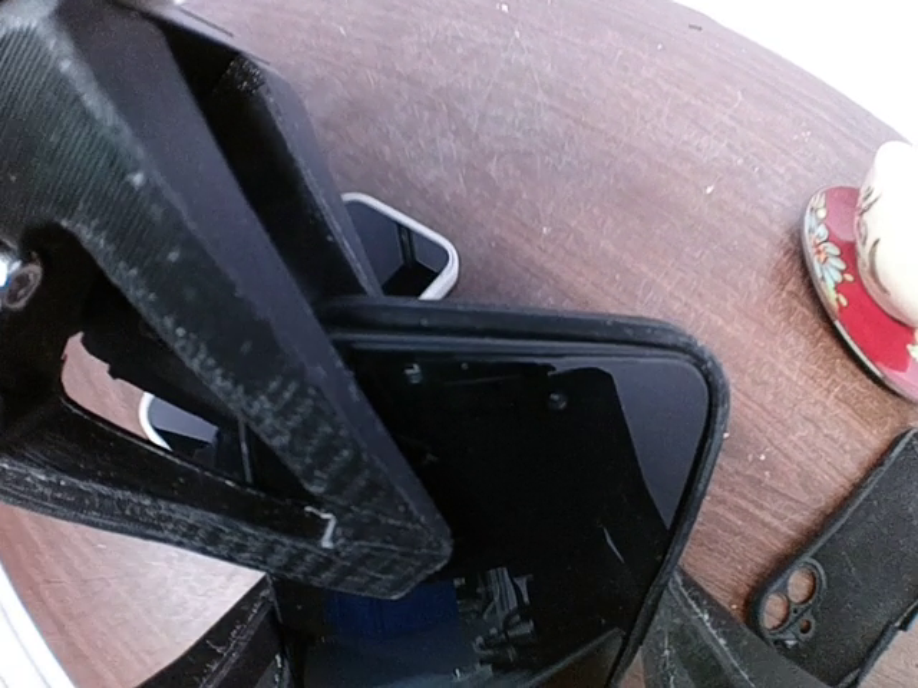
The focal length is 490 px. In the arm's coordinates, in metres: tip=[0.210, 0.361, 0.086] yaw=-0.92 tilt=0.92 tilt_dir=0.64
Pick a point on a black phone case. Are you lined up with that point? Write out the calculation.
Black phone case: at (862, 559)
Where the gripper would land if lowered straight down: (474, 601)
Error right in the picture: about 0.179 m
Error up in the picture: about -0.012 m (measured parallel to the ground, though from here the point appears above the landing spot)
Picture right, in the arm's axes = (cos(yaw), sin(yaw)) = (cos(-0.92), sin(-0.92)) = (0.606, -0.796)
Picture up, in the arm's axes = (-sin(yaw), cos(yaw)) = (0.796, 0.606)
Move = error right * picture right + error up * picture up = 0.179 * (0.606, -0.796) + (-0.012) * (0.796, 0.606) = (0.099, -0.150) m
Goal = tip + move = (0.210, 0.361) + (0.099, -0.150) = (0.309, 0.211) m
Length of the move = sqrt(0.099^2 + (-0.150)^2) = 0.180 m
Lined up (within 0.02 m)? 0.180 >= 0.02, so no
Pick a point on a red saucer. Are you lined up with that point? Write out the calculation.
Red saucer: at (884, 343)
Where the gripper would land if lowered straight down: (474, 601)
Error right in the picture: about 0.233 m
Error up in the picture: about 0.097 m
Picture right, in the arm's axes = (cos(yaw), sin(yaw)) = (cos(-0.92), sin(-0.92)) = (0.606, -0.796)
Picture up, in the arm's axes = (-sin(yaw), cos(yaw)) = (0.796, 0.606)
Move = error right * picture right + error up * picture up = 0.233 * (0.606, -0.796) + 0.097 * (0.796, 0.606) = (0.218, -0.127) m
Goal = tip + move = (0.210, 0.361) + (0.218, -0.127) = (0.428, 0.234) m
Length of the move = sqrt(0.218^2 + (-0.127)^2) = 0.252 m
Lined up (within 0.02 m)? 0.252 >= 0.02, so no
